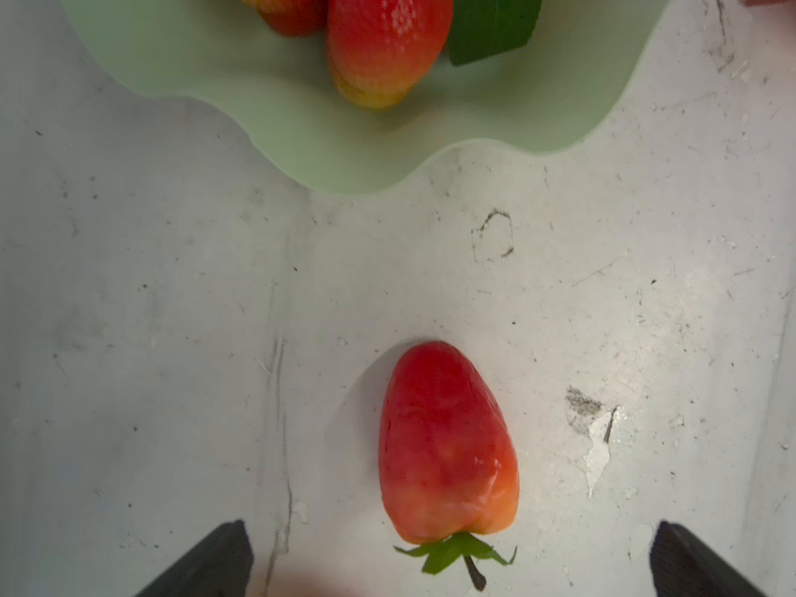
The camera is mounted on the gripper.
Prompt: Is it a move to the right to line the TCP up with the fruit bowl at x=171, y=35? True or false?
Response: false

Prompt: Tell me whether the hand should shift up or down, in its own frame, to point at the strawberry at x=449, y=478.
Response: down

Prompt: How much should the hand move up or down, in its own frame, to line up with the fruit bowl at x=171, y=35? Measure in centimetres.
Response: up 10.5 centimetres

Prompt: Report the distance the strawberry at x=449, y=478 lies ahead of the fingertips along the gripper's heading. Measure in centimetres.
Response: about 4.5 centimetres

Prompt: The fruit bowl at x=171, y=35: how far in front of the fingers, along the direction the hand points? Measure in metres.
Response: about 0.097 metres

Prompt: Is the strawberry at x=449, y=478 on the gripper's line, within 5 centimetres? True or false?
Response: true

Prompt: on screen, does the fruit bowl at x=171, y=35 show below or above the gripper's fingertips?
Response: above

